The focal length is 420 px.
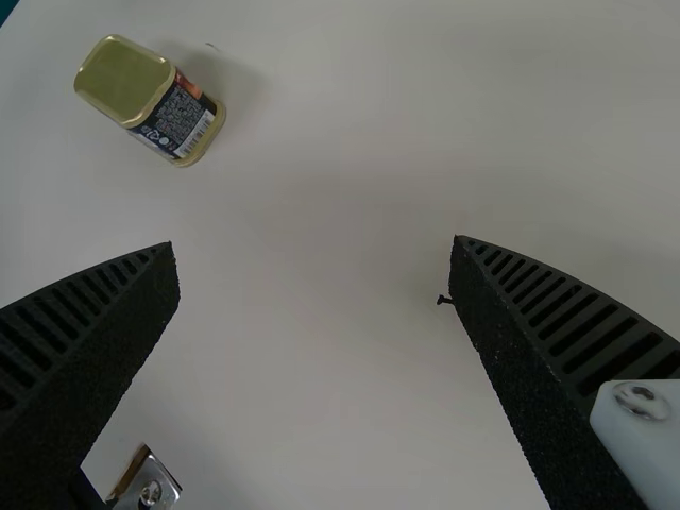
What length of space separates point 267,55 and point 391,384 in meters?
0.239

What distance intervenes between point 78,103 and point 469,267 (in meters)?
0.411

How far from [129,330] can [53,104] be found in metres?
0.410

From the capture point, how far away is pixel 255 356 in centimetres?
22.6

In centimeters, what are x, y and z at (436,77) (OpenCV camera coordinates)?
(5.4, -10.0, 23.5)

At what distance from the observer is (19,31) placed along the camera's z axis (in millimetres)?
475

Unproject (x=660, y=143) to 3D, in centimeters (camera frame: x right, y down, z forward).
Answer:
(13.8, -4.8, 17.9)

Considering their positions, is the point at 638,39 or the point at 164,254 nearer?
the point at 164,254

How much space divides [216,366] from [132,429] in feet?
0.222

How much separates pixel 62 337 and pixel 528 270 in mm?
99

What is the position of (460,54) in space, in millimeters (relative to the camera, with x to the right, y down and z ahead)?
(67, -112, 233)

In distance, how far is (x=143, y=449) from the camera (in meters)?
0.237

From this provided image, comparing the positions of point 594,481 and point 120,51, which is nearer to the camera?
point 594,481

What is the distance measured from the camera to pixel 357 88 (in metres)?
0.255

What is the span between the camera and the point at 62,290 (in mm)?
90

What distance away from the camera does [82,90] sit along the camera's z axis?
0.936 feet

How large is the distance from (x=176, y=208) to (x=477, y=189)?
0.197 meters

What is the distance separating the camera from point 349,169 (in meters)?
0.239

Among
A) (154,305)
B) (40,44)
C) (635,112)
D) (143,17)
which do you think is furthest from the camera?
(40,44)

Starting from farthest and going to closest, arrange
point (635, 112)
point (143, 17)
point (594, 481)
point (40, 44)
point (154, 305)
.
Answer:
1. point (40, 44)
2. point (143, 17)
3. point (635, 112)
4. point (154, 305)
5. point (594, 481)

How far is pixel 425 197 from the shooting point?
21.5 centimetres

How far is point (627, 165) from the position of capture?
0.595 feet

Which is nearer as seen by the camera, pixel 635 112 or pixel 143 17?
pixel 635 112
